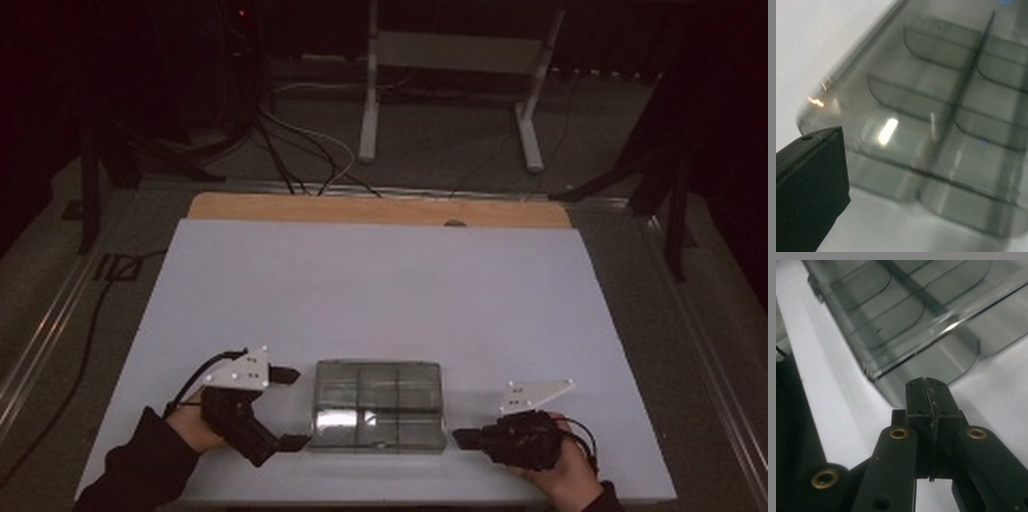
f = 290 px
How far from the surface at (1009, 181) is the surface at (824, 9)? about 0.225m
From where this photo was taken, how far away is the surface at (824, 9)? about 0.283m
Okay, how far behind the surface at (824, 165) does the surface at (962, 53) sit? about 0.146m
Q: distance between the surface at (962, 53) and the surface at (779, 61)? about 0.141m
